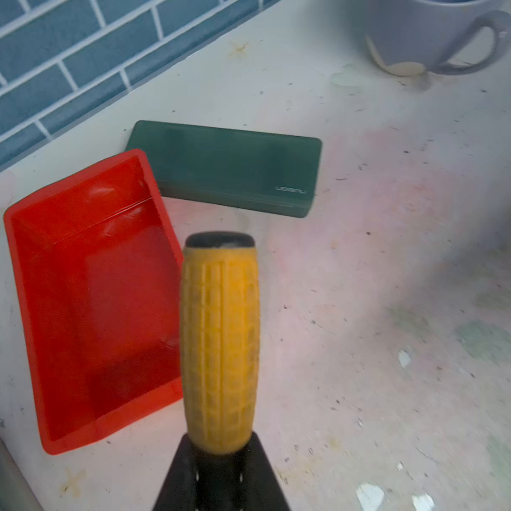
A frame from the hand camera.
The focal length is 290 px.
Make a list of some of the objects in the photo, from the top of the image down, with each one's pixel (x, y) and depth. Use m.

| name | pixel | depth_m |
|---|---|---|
| dark green box | [274, 173] | 0.272 |
| red plastic tray | [96, 255] | 0.289 |

